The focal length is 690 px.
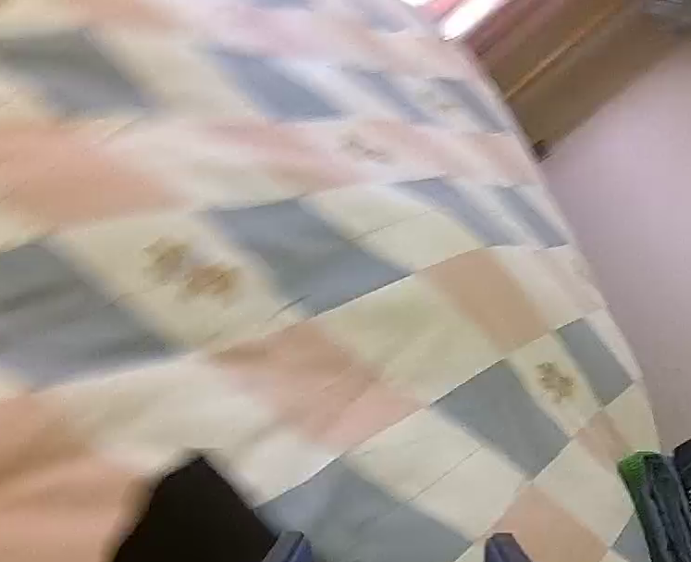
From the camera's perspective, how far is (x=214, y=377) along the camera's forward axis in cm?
47.7

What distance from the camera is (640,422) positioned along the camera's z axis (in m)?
0.927

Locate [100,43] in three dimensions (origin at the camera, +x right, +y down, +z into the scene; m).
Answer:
(-0.239, -0.236, 0.618)

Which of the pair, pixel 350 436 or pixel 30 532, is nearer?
pixel 30 532

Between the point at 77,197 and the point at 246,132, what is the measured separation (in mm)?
240

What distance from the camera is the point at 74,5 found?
625mm

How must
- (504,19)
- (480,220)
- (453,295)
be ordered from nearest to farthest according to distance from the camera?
(453,295)
(480,220)
(504,19)

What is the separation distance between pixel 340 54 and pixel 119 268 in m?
0.622

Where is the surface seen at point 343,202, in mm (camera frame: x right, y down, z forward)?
(-2, -81, 708)

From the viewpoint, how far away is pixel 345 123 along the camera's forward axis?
2.777ft

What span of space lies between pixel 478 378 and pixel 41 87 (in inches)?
19.58

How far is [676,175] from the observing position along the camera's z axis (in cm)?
187.8

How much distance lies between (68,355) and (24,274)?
6.6 centimetres

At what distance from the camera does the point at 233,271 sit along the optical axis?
21.73 inches

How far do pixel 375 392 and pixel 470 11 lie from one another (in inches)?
67.56

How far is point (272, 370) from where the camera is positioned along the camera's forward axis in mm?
524

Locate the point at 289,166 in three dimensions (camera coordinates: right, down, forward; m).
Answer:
(-0.057, -0.117, 0.696)

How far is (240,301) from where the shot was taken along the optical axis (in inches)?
21.31

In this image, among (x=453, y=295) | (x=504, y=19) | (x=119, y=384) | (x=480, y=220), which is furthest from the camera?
(x=504, y=19)

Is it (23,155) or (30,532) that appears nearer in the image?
(30,532)

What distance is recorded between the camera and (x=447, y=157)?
0.972 meters

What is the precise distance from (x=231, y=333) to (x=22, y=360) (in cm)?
17.4

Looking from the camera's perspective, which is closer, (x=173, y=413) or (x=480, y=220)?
(x=173, y=413)
